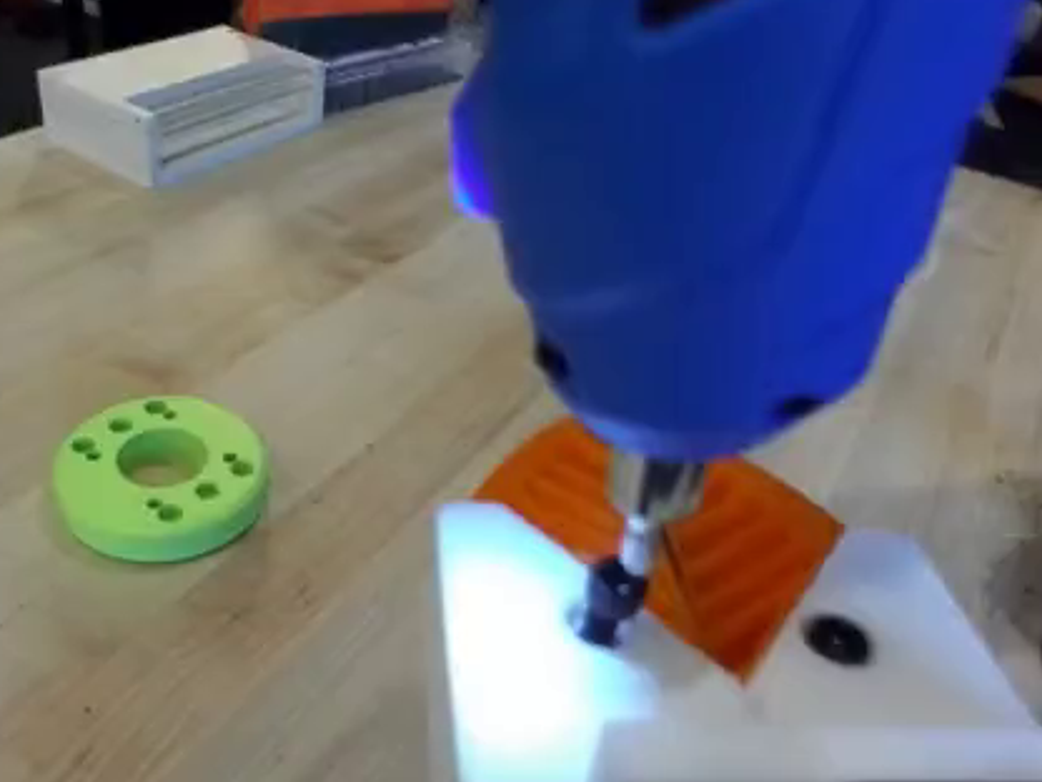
The z-distance from the camera to the white box is 64.1 centimeters.
The z-distance from the camera to the bright green holed disc is 40.2 centimeters.
Measured along its longest side, the white box is about 21.4 centimeters.
The actual distance between the white box at (x=184, y=96) and the bright green holed disc at (x=159, y=474) is close to 34.7 centimeters.
